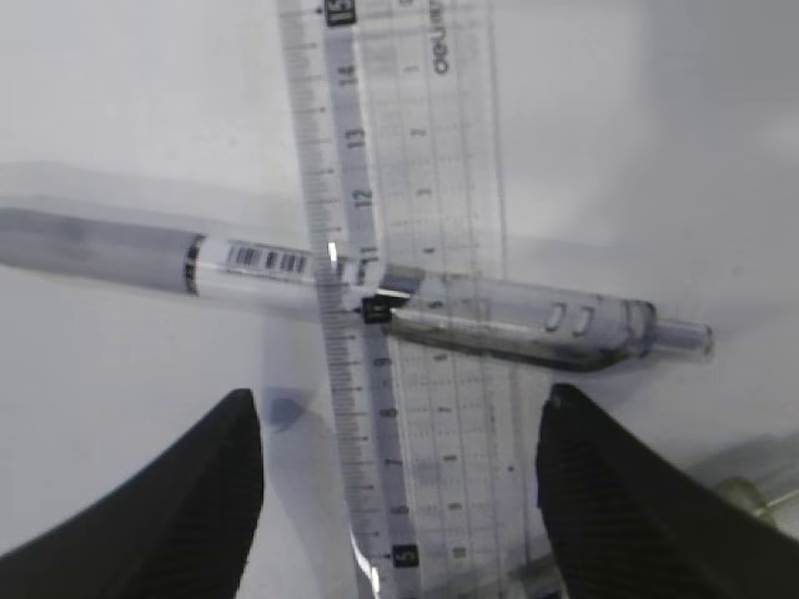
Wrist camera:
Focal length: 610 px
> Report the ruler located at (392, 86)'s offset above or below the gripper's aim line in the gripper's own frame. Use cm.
up by 5.8 cm
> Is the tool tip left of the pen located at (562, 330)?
yes
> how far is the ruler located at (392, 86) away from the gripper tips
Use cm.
6.1 cm
